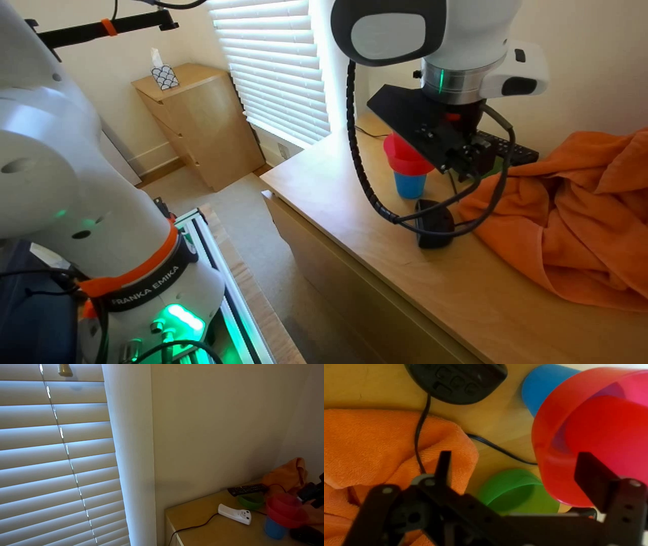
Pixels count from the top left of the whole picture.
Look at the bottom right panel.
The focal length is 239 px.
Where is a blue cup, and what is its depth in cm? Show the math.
Pixel: (546, 383)
Opposite edges: (523, 402), (561, 365)
Size in the image = √((561 − 523)² + (402 − 365)²) = 53 px
Actual size ≈ 5.4 cm
Distance from the camera = focal length × actual size ÷ size in the image = 239 × 5.4 ÷ 53 = 24.4 cm
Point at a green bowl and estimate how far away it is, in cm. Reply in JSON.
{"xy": [532, 498], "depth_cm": 38.2}
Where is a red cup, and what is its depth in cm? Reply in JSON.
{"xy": [620, 437], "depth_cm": 15.5}
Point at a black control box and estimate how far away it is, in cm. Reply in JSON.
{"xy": [453, 365], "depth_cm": 20.8}
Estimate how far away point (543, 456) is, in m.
0.164
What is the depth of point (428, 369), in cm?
20.6
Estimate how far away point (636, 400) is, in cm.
19.1
